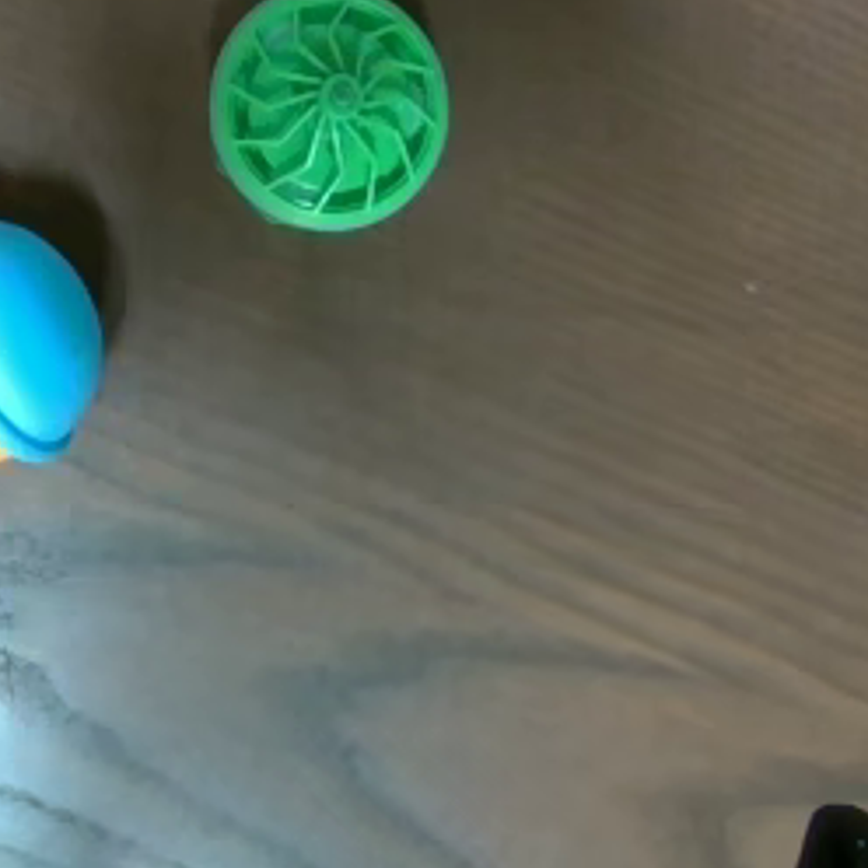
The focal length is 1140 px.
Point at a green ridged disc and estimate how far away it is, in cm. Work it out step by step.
Position in the image: (330, 99)
Opposite edges: (211, 108), (449, 108)
Size in the image = 449 - 211 = 238 px
True size ≈ 5.1 cm
Distance = focal length * true size / size in the image = 1140 * 5.1 / 238 = 24.4 cm
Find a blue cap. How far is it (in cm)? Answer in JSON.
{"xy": [8, 334], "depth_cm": 21.6}
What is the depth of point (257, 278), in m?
0.27
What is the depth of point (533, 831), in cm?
29.7
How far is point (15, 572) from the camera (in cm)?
26.9
